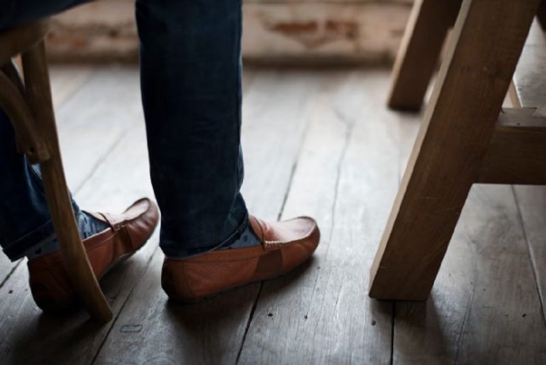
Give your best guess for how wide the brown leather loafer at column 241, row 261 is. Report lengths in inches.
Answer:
My estimate is 4.2 in.
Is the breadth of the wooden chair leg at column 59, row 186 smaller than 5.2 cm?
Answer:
Yes
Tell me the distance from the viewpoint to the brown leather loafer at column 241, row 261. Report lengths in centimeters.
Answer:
Looks like 184.1 cm.
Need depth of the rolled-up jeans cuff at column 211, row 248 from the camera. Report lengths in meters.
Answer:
1.788 m from the camera.
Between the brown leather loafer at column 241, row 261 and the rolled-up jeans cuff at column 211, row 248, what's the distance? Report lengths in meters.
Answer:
~0.077 m
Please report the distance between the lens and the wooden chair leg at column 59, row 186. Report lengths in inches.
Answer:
About 64.0 in.
